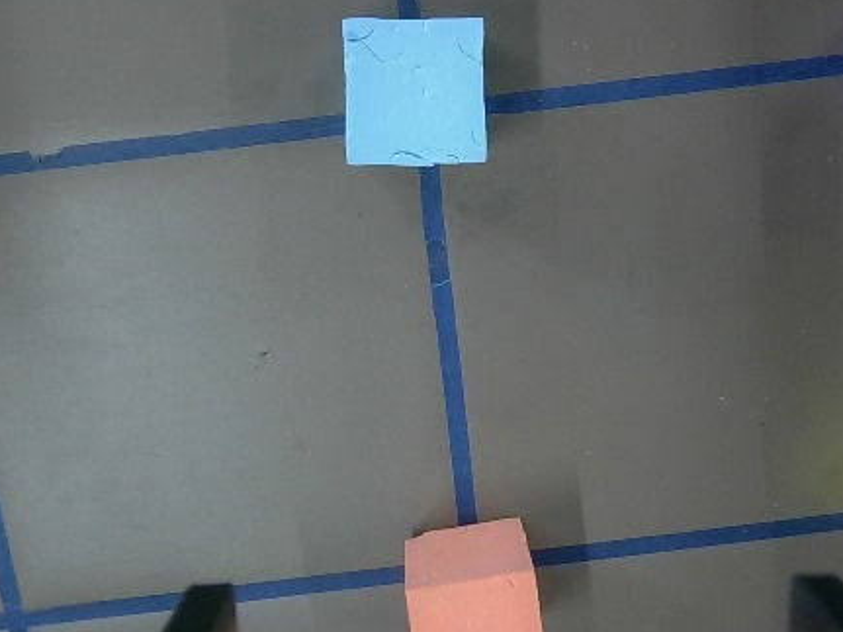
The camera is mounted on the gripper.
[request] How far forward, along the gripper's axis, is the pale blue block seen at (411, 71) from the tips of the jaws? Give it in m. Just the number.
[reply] 0.233
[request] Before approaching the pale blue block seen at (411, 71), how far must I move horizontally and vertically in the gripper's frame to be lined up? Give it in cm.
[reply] 2.5 to the left, then 11.6 up
